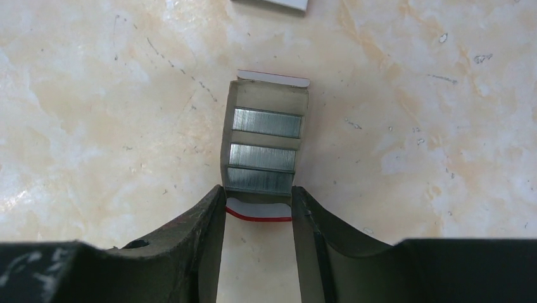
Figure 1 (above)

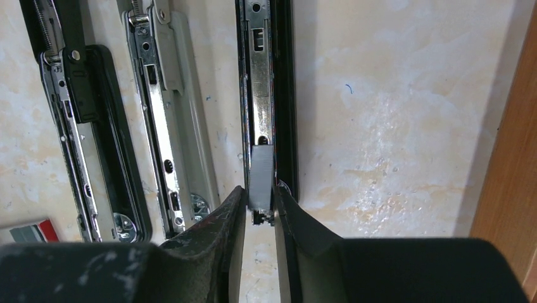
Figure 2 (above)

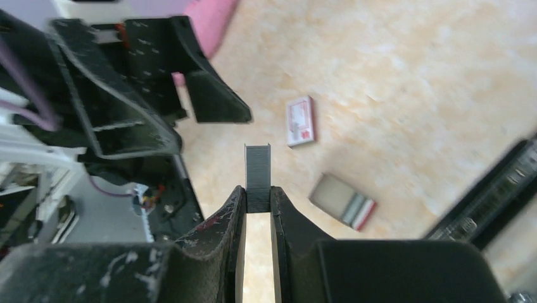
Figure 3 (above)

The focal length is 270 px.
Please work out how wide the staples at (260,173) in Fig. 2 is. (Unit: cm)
The staples at (260,173) in Fig. 2: about 1.4 cm.

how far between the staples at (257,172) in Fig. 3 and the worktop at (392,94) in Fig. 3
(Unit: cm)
Roughly 25.8 cm in a straight line.

